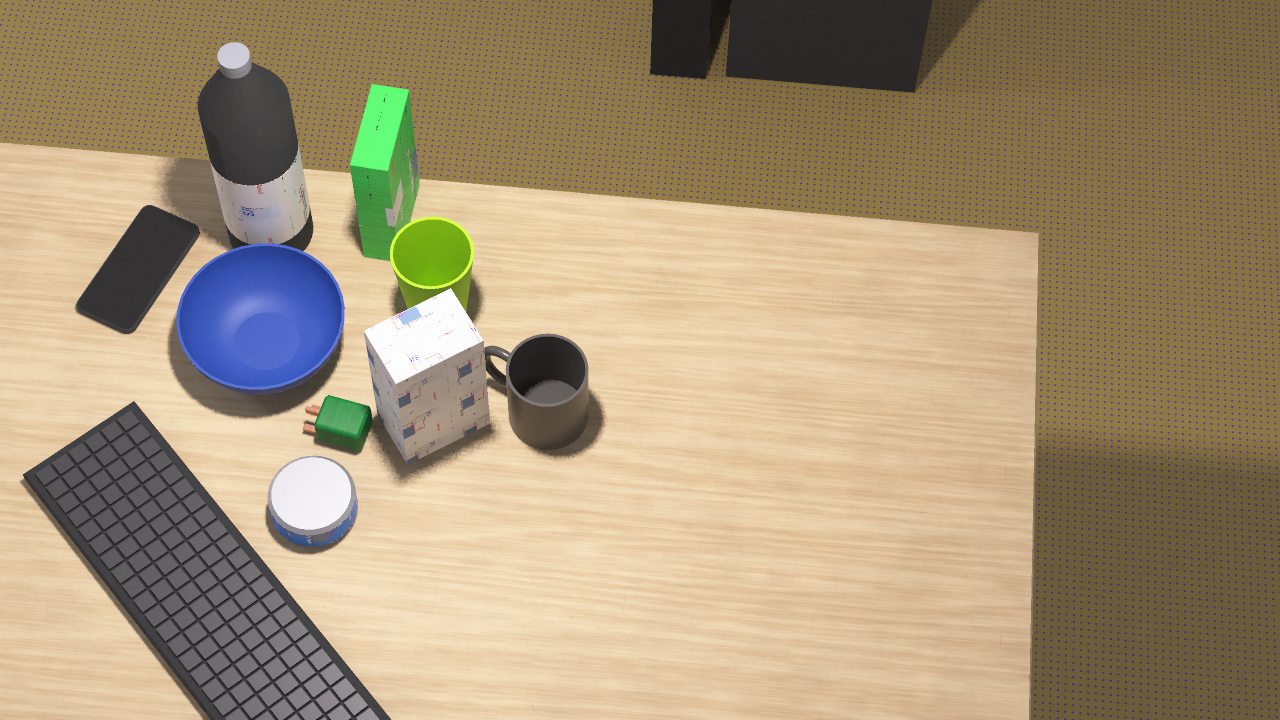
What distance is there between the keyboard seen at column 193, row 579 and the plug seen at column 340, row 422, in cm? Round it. 21
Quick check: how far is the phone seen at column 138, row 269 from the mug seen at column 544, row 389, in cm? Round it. 44
